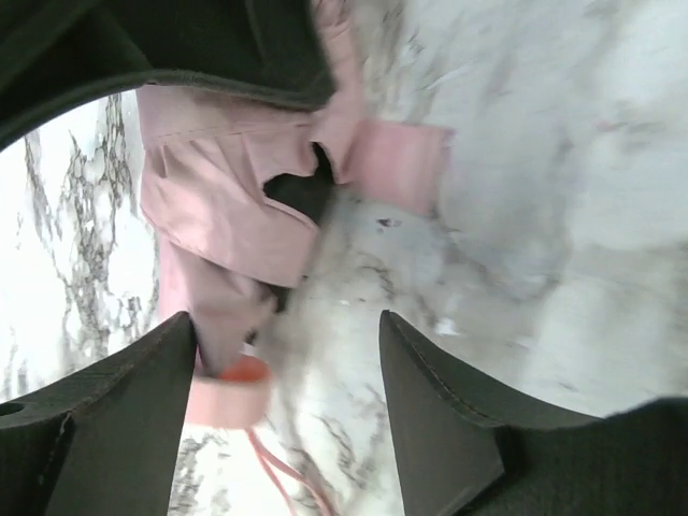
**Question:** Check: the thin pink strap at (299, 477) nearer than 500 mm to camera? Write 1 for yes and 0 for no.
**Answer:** 1

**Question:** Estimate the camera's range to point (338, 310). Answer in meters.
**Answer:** about 0.201 m

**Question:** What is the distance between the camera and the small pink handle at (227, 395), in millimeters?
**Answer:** about 171 mm

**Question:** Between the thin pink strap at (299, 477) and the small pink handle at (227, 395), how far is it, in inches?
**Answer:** about 3.3 in

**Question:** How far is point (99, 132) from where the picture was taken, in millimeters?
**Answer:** about 258 mm

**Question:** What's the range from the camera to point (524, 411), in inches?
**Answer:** about 2.9 in

